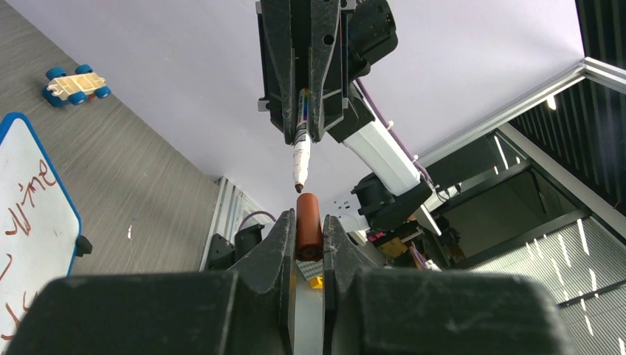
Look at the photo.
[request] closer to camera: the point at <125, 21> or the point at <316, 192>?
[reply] The point at <125, 21>, by the look of it.
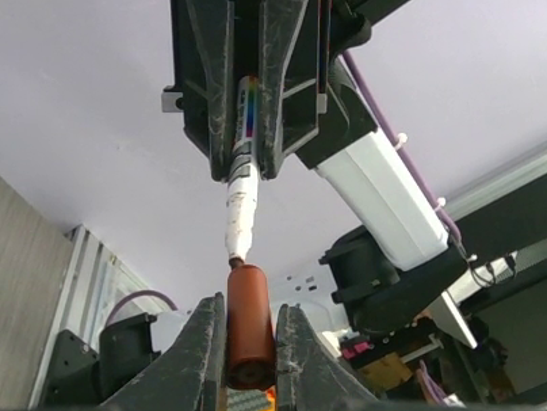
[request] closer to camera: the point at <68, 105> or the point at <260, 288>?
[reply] The point at <260, 288>, by the look of it.
